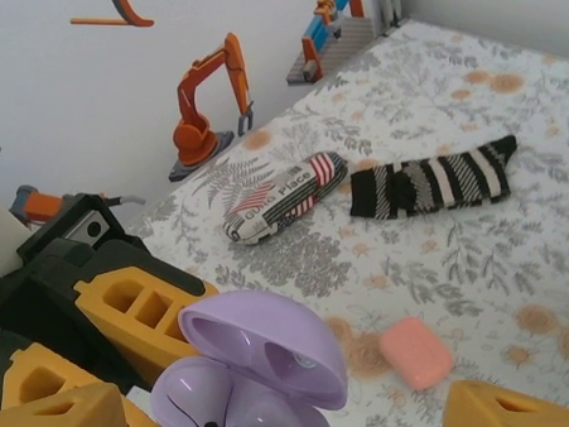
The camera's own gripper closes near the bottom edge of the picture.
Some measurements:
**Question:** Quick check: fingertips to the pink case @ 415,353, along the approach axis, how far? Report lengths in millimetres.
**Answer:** 251 millimetres

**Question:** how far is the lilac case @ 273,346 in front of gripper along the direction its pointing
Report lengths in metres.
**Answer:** 0.026 metres

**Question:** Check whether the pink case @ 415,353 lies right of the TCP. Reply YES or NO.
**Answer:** YES

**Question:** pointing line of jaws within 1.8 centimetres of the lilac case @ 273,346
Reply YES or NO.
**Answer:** YES

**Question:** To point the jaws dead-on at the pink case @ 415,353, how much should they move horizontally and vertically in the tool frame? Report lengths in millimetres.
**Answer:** right by 110 millimetres; down by 202 millimetres

